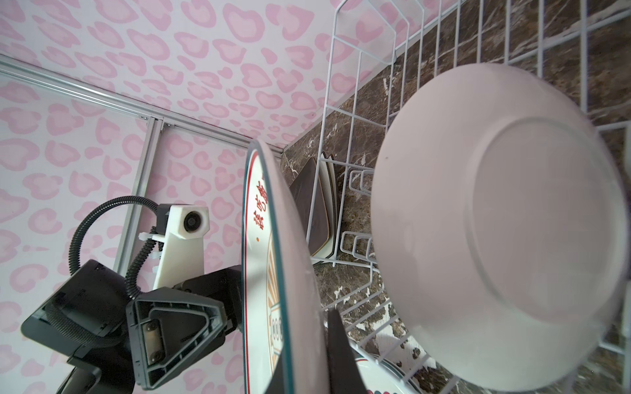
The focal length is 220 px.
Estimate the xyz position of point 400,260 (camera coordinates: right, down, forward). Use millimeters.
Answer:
(47, 32, 119)

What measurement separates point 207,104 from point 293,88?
0.876ft

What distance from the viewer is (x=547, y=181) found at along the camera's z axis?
0.13 metres

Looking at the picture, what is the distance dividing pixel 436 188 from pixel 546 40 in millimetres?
239

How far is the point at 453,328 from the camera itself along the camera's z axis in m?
0.12

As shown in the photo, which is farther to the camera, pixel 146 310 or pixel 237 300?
pixel 237 300

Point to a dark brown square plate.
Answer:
(307, 204)

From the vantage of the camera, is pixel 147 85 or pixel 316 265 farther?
pixel 147 85

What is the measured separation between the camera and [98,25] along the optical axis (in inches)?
16.94

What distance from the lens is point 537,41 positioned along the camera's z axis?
0.740 feet

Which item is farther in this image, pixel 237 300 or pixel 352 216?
pixel 352 216

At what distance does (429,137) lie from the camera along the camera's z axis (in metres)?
0.13

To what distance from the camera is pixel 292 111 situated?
0.62m

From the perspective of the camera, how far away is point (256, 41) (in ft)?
1.42

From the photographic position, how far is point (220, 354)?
0.67 m

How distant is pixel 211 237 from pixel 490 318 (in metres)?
0.73

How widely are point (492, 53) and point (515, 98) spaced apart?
0.605 ft

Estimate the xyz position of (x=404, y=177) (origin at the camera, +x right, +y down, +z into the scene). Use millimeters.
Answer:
(52, -11, 125)
